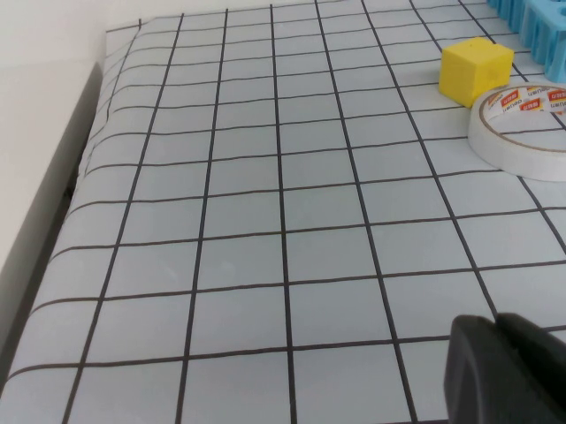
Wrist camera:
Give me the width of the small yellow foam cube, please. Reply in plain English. It's about 1.9 in across.
